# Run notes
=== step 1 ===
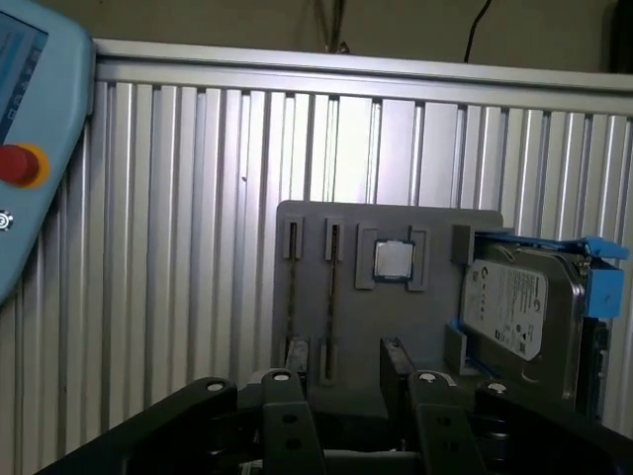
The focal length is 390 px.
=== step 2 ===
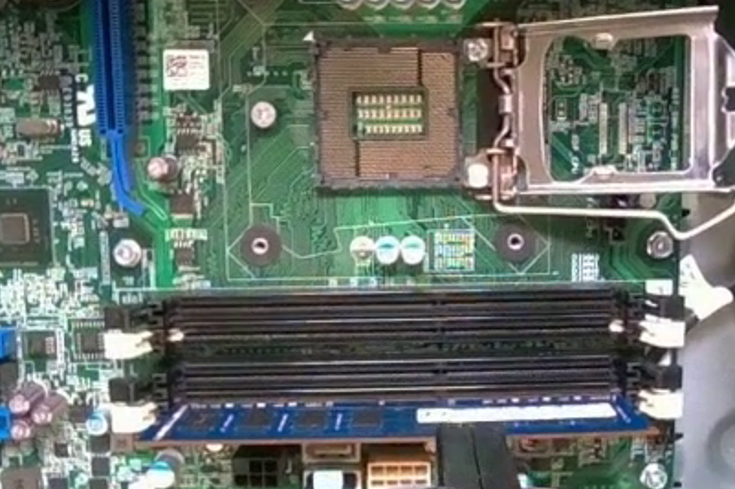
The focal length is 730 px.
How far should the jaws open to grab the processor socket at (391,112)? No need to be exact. About 4 cm
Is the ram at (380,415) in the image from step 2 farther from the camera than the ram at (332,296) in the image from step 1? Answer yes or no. No
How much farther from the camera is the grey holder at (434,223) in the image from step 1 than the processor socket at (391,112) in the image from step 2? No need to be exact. 14 cm
